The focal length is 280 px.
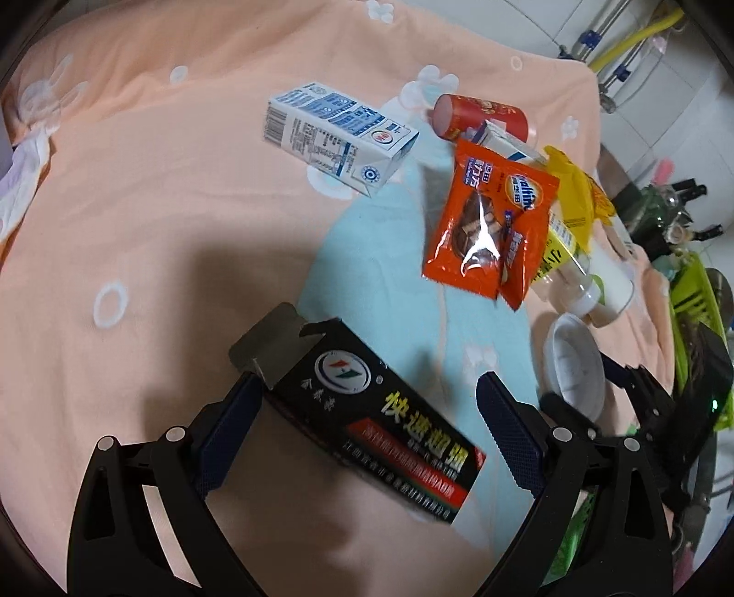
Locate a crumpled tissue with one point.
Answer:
(19, 184)

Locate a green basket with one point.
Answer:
(692, 284)

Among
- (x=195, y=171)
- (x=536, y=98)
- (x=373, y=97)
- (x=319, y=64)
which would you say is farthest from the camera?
(x=536, y=98)

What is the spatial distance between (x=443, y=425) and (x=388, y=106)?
1.100ft

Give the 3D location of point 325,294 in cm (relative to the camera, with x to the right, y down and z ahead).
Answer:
(-2.4, -0.2, 15.4)

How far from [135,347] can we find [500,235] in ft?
0.757

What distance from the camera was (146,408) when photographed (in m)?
0.094

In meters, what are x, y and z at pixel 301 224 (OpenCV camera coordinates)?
(-0.042, -0.045, 0.170)

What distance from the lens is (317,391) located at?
0.110 metres

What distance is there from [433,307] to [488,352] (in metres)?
0.050

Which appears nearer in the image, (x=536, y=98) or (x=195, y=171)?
(x=195, y=171)

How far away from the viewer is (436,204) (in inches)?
8.90

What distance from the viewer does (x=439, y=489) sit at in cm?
10.5

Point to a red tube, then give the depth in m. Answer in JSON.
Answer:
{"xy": [477, 115], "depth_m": 0.254}

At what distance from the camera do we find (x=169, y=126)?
0.168 metres

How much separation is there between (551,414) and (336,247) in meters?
0.187

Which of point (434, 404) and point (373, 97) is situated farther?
point (373, 97)

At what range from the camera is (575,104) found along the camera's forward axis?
296 millimetres

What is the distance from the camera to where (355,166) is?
184 mm

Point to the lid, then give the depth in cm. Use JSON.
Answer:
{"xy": [574, 372], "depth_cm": 19.8}

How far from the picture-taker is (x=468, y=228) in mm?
182

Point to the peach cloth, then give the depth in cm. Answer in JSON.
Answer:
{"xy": [138, 207], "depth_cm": 13.3}
